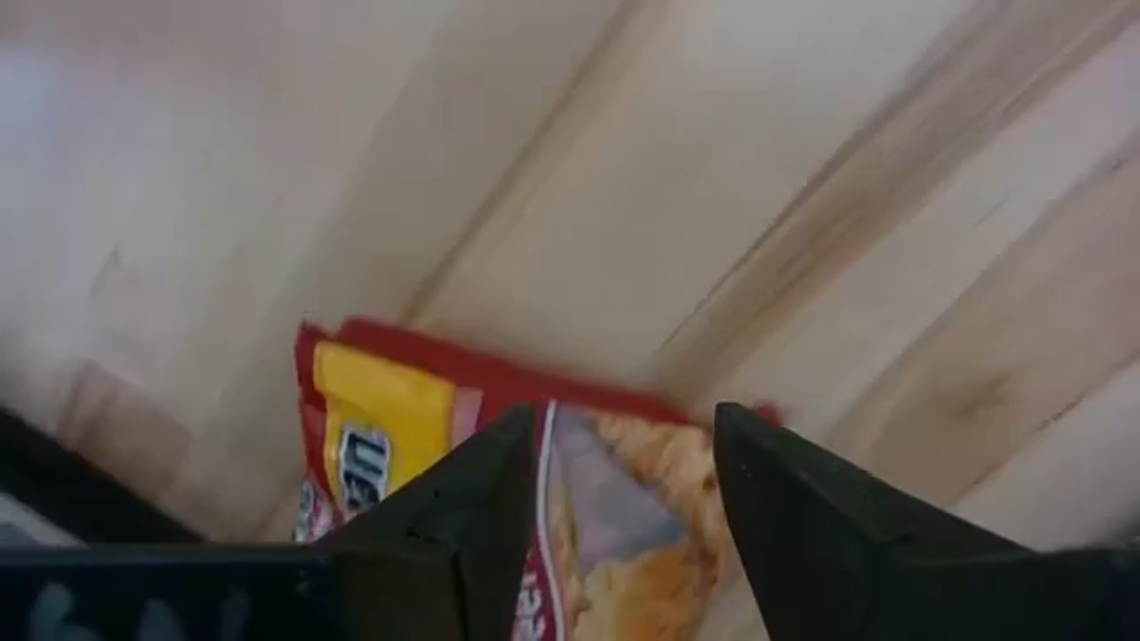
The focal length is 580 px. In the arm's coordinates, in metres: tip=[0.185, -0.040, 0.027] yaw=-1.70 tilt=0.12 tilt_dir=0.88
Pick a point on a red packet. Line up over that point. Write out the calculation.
Red packet: at (606, 481)
Going straight down, the gripper lands at: (631, 351)
Offset right in the image ≈ -0.004 m
Offset up in the image ≈ -0.023 m
Image right, in the arm's axes = (cos(yaw), sin(yaw)) = (cos(-1.70), sin(-1.70)) = (-0.129, -0.992)
Image up, in the arm's axes = (-sin(yaw), cos(yaw)) = (0.992, -0.129)
Move = offset right × image right + offset up × image up = -0.004 × (-0.129, -0.992) + (-0.023) × (0.992, -0.129) = (-0.022, 0.007) m
New position = tip + move = (0.185, -0.040) + (-0.022, 0.007) = (0.163, -0.033) m
Distance to move = √((-0.022)² + 0.007²) = 0.023 m
Lined up before moving (within 0.02 m)? 0.023 ≥ 0.02, so no
